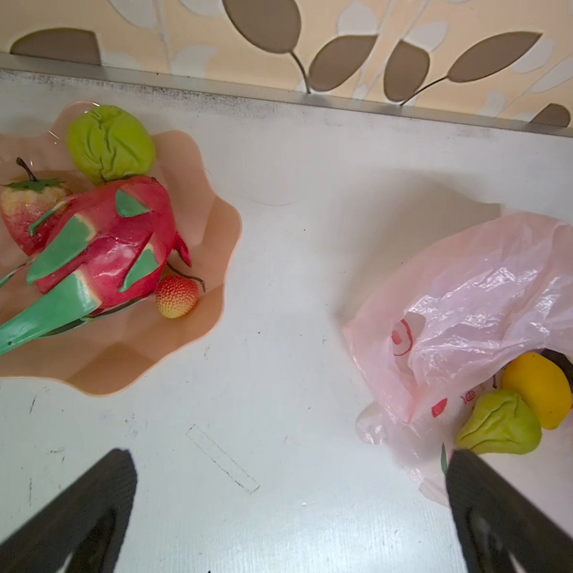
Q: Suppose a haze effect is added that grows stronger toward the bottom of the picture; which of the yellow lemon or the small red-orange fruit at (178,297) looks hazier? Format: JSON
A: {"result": "the yellow lemon"}
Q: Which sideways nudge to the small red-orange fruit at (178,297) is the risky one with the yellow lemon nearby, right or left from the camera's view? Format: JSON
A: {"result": "right"}
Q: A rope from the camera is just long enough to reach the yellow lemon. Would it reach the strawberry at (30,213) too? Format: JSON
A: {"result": "yes"}
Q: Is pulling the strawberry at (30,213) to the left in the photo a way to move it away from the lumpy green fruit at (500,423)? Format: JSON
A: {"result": "yes"}
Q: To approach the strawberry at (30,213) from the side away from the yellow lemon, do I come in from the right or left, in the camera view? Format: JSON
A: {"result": "left"}
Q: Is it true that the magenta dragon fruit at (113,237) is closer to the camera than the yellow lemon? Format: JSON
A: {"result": "yes"}
